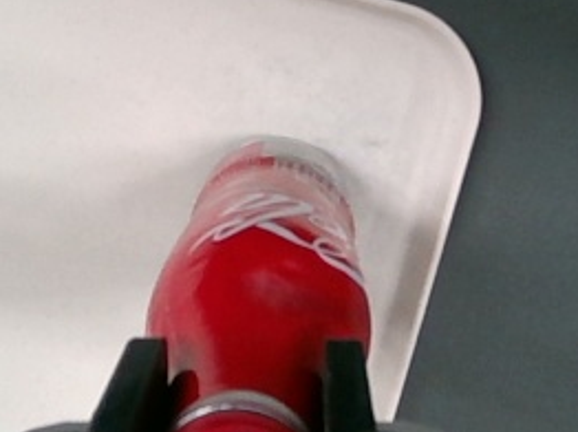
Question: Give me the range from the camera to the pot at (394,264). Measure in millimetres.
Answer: I can't see the pot here.

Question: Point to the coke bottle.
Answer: (254,296)

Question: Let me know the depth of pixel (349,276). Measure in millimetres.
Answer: 189 millimetres

